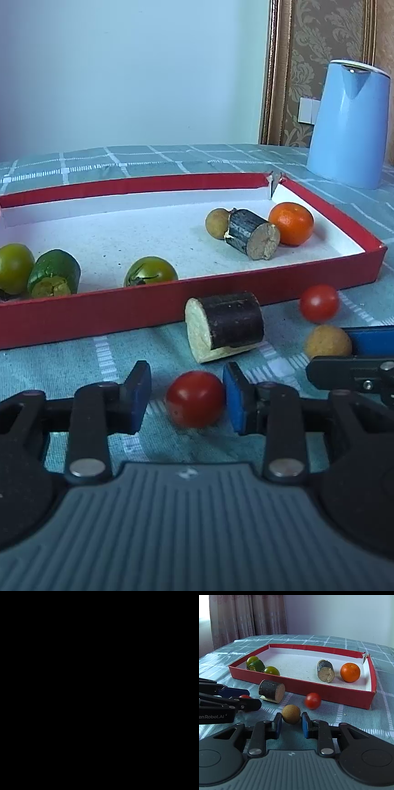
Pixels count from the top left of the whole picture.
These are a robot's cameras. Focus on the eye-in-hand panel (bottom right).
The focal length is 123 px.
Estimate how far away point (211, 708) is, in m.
0.102
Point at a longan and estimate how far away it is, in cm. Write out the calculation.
Position in the image: (291, 714)
Opposite edges: (290, 704), (290, 724)
Size in pixels = 724 - 704 = 20 px
Real size: about 2.3 cm
Depth = focal length * real size / size in pixels = 123 * 2.3 / 20 = 14.1 cm
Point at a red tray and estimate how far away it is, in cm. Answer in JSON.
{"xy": [325, 692], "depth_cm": 18.6}
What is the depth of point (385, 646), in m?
0.498
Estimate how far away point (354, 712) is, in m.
0.169
